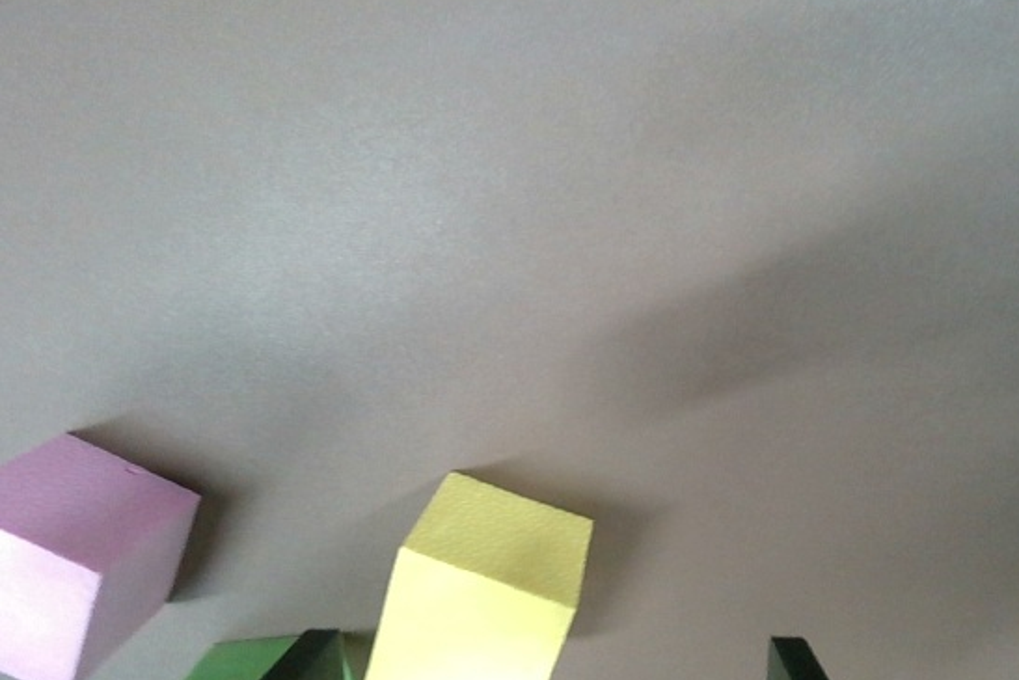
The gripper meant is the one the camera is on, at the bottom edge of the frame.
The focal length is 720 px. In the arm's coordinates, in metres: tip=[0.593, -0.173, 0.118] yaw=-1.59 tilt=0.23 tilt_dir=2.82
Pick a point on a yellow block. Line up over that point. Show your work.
Yellow block: at (481, 598)
Where the gripper would land: (596, 464)
Offset right in the picture ≈ -0.035 m
Offset up in the picture ≈ -0.025 m
Picture right, in the arm's axes = (cos(yaw), sin(yaw)) = (cos(-1.59), sin(-1.59)) = (-0.019, -1.000)
Picture up, in the arm's axes = (-sin(yaw), cos(yaw)) = (1.000, -0.019)
Move = offset right × picture right + offset up × picture up = -0.035 × (-0.019, -1.000) + (-0.025) × (1.000, -0.019) = (-0.024, 0.035) m
New position = tip + move = (0.593, -0.173) + (-0.024, 0.035) = (0.569, -0.138) m
Distance to move = √((-0.024)² + 0.035²) = 0.042 m
Lined up before the move (within 0.02 m)? 0.042 ≥ 0.02, so no
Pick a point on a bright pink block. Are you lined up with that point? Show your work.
Bright pink block: at (94, 528)
Where the gripper would land: (596, 464)
Offset right in the picture ≈ -0.180 m
Offset up in the picture ≈ -0.009 m
Picture right, in the arm's axes = (cos(yaw), sin(yaw)) = (cos(-1.59), sin(-1.59)) = (-0.019, -1.000)
Picture up, in the arm's axes = (-sin(yaw), cos(yaw)) = (1.000, -0.019)
Move = offset right × picture right + offset up × picture up = -0.180 × (-0.019, -1.000) + (-0.009) × (1.000, -0.019) = (-0.006, 0.180) m
New position = tip + move = (0.593, -0.173) + (-0.006, 0.180) = (0.587, 0.007) m
Distance to move = √((-0.006)² + 0.180²) = 0.180 m
Lined up (within 0.02 m)? 0.180 ≥ 0.02, so no
